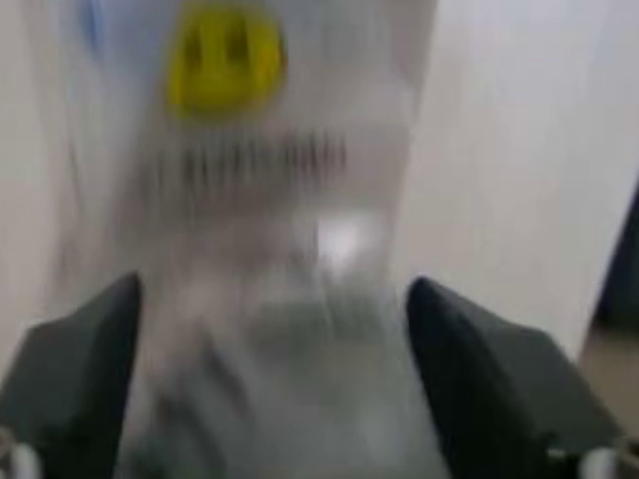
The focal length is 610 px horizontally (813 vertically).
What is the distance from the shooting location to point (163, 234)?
0.439 metres

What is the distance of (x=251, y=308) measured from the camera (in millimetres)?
502

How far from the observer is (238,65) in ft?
1.455

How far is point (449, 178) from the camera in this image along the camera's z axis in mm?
587

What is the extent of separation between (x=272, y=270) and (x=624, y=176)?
41.8 centimetres

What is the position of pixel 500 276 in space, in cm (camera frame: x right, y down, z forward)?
(18.3, 3.0, 66.9)

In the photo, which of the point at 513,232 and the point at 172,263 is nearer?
the point at 172,263

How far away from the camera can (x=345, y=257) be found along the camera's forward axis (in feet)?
1.714

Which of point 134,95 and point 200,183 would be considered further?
point 200,183

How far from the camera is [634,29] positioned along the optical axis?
639 mm

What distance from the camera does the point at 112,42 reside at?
0.994 ft

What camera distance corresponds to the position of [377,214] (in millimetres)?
521

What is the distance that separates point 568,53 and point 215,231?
350 mm

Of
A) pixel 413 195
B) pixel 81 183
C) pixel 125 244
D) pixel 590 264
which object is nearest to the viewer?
pixel 81 183

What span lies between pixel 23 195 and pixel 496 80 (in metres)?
0.402

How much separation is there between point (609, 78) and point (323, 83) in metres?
0.323

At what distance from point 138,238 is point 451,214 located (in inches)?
12.16

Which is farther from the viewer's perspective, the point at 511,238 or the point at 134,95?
the point at 511,238

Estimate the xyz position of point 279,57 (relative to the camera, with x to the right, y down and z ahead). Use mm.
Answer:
(-30, -98, 455)

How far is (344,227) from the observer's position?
516 millimetres

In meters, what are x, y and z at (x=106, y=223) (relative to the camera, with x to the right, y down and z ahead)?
(-0.122, -0.007, 0.341)

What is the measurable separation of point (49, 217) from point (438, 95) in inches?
12.85

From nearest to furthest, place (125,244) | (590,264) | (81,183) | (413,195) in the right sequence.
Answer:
(81,183) → (125,244) → (413,195) → (590,264)
